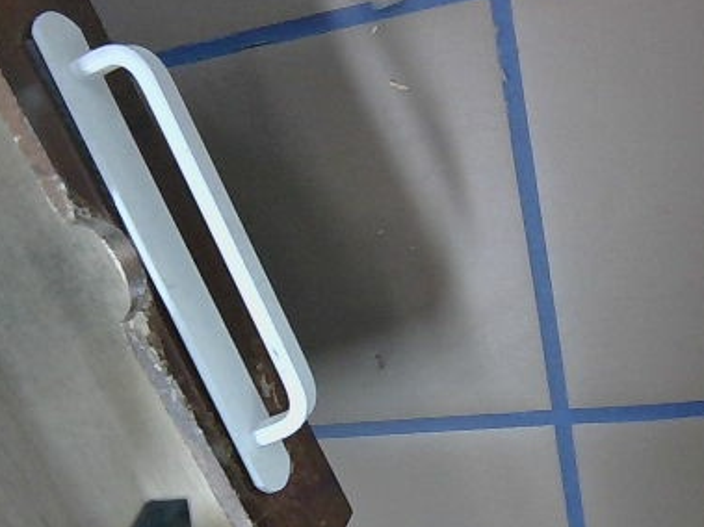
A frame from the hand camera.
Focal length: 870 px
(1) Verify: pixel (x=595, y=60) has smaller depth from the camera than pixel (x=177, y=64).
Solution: yep
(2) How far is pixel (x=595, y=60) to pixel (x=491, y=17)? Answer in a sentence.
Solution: The distance is about 0.054 m.
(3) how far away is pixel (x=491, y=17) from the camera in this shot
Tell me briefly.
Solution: Estimated at 0.425 m.
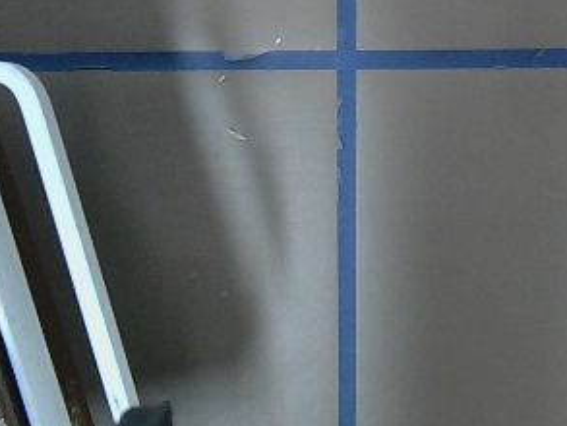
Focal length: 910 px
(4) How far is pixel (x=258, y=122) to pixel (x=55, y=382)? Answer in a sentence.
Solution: The distance is about 0.182 m.
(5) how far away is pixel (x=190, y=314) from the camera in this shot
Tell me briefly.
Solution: Estimated at 0.503 m.
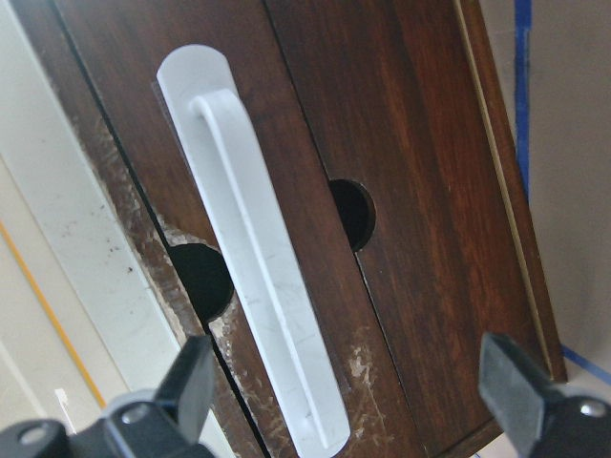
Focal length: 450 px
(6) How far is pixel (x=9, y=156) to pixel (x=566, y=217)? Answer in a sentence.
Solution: The distance is about 0.265 m.
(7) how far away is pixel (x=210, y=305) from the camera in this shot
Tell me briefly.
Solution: Estimated at 0.207 m.
